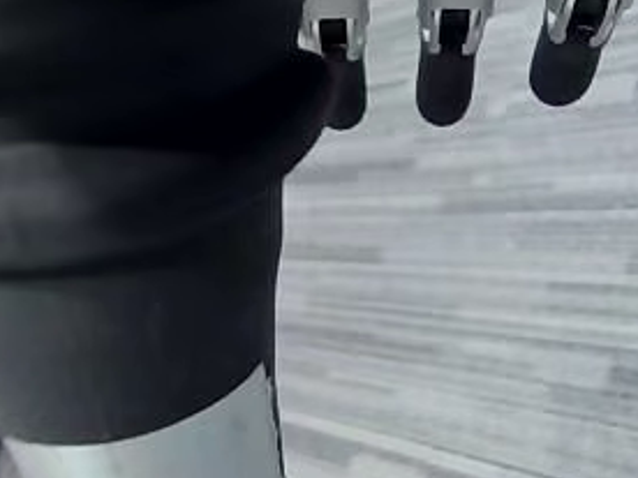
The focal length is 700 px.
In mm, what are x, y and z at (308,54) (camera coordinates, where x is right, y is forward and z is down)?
(-1, 70, -18)

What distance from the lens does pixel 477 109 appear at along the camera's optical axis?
83.9cm

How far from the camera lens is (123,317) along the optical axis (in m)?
0.064

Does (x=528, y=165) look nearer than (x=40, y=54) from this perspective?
No

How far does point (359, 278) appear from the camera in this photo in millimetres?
868

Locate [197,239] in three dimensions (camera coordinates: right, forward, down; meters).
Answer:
(-0.011, 0.062, 0.000)

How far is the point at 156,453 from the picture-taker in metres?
0.071

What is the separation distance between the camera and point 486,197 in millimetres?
781

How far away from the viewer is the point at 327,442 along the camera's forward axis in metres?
0.807

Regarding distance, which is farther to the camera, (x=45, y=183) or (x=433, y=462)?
(x=433, y=462)

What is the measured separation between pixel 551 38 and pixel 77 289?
12.5 cm

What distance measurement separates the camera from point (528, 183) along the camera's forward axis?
0.750m

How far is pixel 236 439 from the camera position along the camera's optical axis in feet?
0.245

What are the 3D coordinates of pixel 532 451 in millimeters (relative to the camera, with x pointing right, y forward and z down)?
(200, 637, 199)

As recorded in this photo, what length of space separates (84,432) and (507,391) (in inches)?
25.79

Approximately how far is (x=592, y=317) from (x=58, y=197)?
65.6 centimetres

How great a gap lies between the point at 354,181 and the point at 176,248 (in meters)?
0.880

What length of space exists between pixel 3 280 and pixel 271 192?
26 mm

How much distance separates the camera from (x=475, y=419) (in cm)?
69.1

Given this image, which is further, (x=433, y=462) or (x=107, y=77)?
(x=433, y=462)
